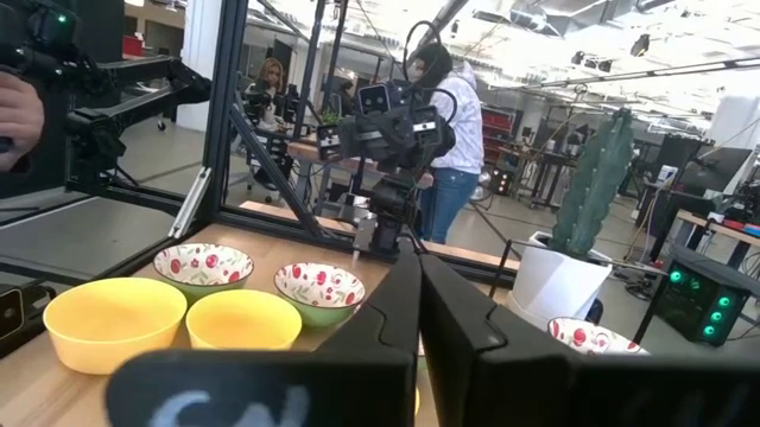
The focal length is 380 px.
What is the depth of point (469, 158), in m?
1.909
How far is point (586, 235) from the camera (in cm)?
58.7
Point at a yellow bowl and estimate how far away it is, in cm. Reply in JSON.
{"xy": [246, 319], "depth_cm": 46.9}
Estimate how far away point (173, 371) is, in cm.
3.3
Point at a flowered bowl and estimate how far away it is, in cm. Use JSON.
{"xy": [207, 268], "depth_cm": 54.1}
